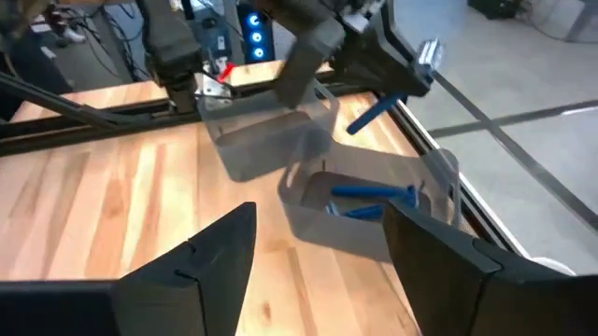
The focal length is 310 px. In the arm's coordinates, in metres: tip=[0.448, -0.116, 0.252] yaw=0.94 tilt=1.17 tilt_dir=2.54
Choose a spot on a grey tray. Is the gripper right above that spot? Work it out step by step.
Grey tray: pixel (360, 210)
Going straight down, the gripper lands: below the picture
Offset right in the picture ≈ 0.055 m
Offset up in the picture ≈ 0.193 m
Picture right, in the arm's axes = (cos(yaw), sin(yaw)) = (cos(0.94), sin(0.94)) = (0.590, 0.808)
Picture up, in the arm's axes = (-sin(yaw), cos(yaw)) = (-0.808, 0.590)
Move = offset right × picture right + offset up × picture up = 0.055 × (0.590, 0.808) + 0.193 × (-0.808, 0.590) = (-0.123, 0.158) m
Goal = tip + move = (0.448, -0.116) + (-0.123, 0.158) = (0.325, 0.042) m
Length of the move = √((-0.123)² + 0.158²) = 0.200 m
Lined up (within 0.02 m)? 0.200 ≥ 0.02, so no
